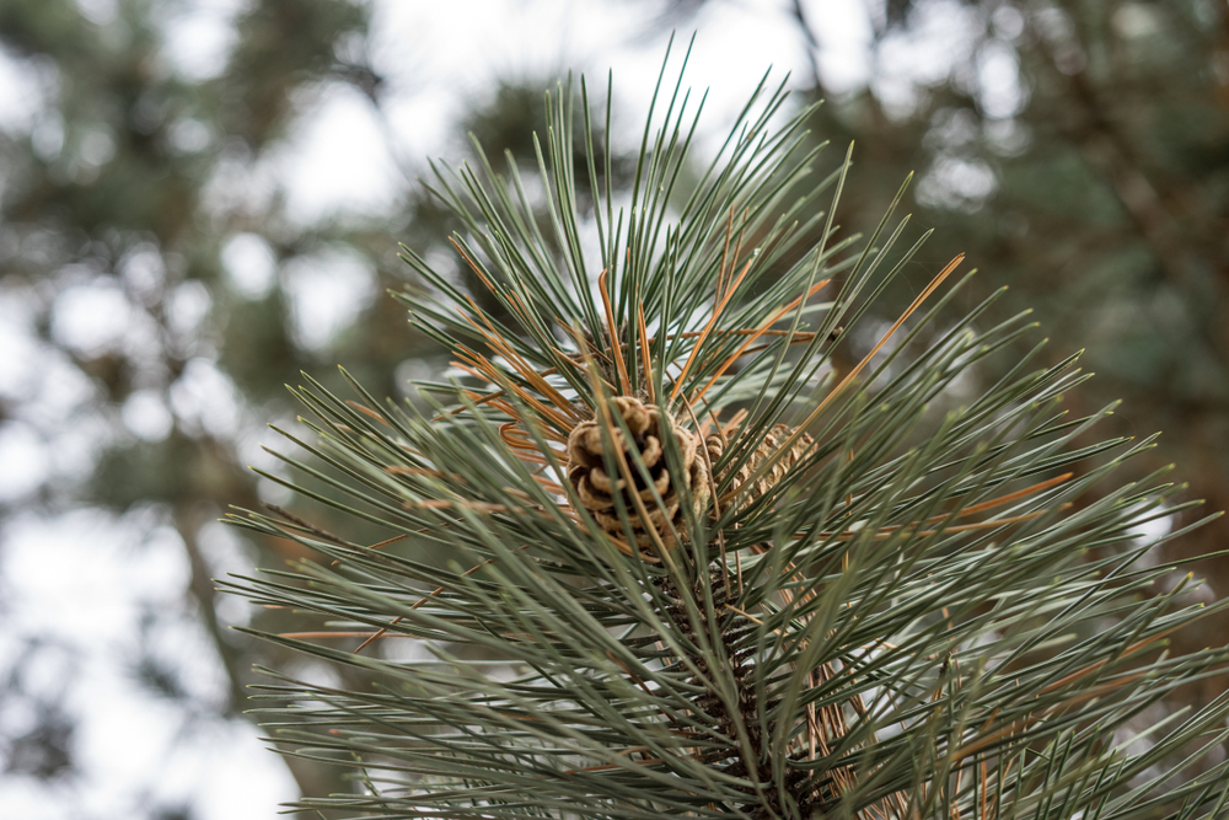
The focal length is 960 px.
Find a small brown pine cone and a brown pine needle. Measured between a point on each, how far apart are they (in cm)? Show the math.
Small brown pine cone: at (653, 461), depth ≈ 30.0 cm
Brown pine needle: at (854, 371), depth ≈ 31.6 cm
Offset in the image plane ≈ 7.3 cm
Depth offset = 31.6 - 30.0 = 1.6 cm
Total distance = √(offset in the image plane² + depth offset²) = √(7.3² + 1.6²) = 7.5 cm
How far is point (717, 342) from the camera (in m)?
0.37
